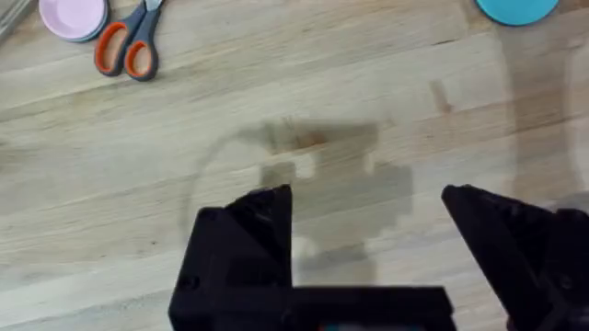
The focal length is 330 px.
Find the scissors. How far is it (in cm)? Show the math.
Position in the image: (138, 26)
Opposite edges: (99, 37), (153, 41)
Span in pixels = sqrt((153 - 99)^2 + (41 - 37)^2) = 54 px
Actual span ≈ 6.6 cm
Distance = focal length * actual span / span in pixels = 330 * 6.6 / 54 = 40.3 cm
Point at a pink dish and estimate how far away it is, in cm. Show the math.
Position in the image: (72, 17)
Opposite edges: (42, 19), (102, 19)
Span in pixels = 102 - 42 = 60 px
Actual span ≈ 7.4 cm
Distance = focal length * actual span / span in pixels = 330 * 7.4 / 60 = 40.7 cm
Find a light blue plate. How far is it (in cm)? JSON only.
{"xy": [530, 14], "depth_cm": 42.1}
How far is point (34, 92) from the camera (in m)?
0.434
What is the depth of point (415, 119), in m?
0.432
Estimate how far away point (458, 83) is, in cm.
43.0
